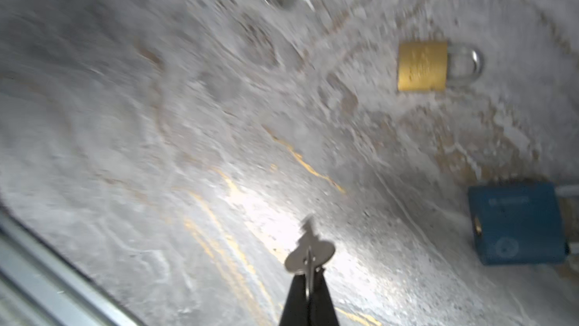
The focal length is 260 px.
Suppose someone exchanges the positions of the small brass padlock at <424, 56> and the small silver key at <307, 251>; where would the small silver key at <307, 251> sit relative to the small brass padlock at <424, 56> in the photo, right or left?
[A] left
[B] right
Answer: [B]
Nudge the small brass padlock at <424, 56> a little leftward in the picture: are the small silver key at <307, 251> and the small brass padlock at <424, 56> then further apart or closer together?
[A] further apart
[B] closer together
Answer: [B]
